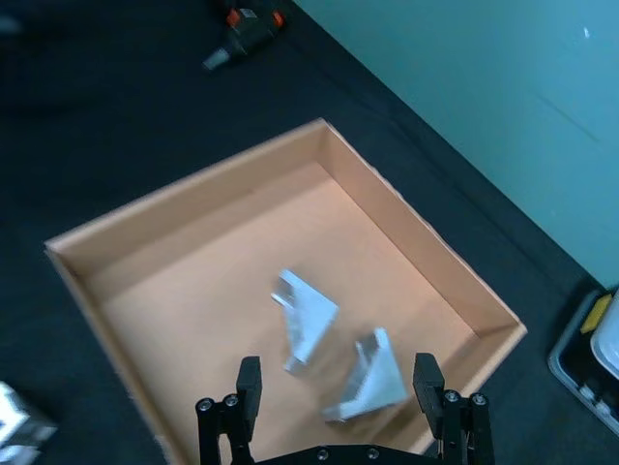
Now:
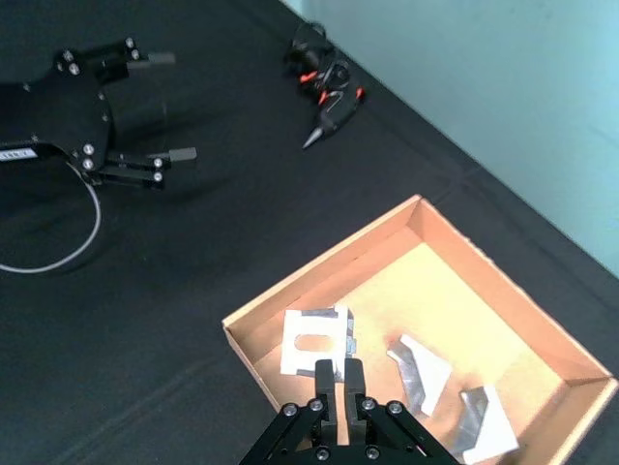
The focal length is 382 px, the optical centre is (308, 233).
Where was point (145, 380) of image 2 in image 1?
out of view
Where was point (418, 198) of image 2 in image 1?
[324, 122]
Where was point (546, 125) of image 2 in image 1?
[488, 88]
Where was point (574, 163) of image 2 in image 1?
[514, 129]
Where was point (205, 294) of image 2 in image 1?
[52, 222]
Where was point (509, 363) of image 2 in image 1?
[415, 312]
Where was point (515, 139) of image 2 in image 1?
[457, 104]
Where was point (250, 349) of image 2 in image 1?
[95, 287]
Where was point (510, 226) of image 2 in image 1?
[432, 169]
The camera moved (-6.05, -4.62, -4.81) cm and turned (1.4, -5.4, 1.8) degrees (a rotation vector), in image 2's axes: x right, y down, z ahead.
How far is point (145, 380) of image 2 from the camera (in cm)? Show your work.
Same point in image 1: out of view, so can't triangulate
Estimated depth ~ 27.2 cm
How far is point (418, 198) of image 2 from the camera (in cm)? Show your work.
Same point in image 1: (324, 122)
Lens distortion: small
With the camera's turn undone = (324, 122) rotated by (-1.4, 5.4, -1.8) degrees = (357, 130)
Disparity in y = 130 - 198 = -68 px
Pixels from centre = 130 - 233 = -103 px
Depth = (focal length * move down - pixels from centre * move ahead) / disparity = (382 * (-4.62) - (-103) * (-4.81)) / (-68) = (-1764.84 - 495.43) / (-68) = -2260.27 / (-68) = 33.2 cm
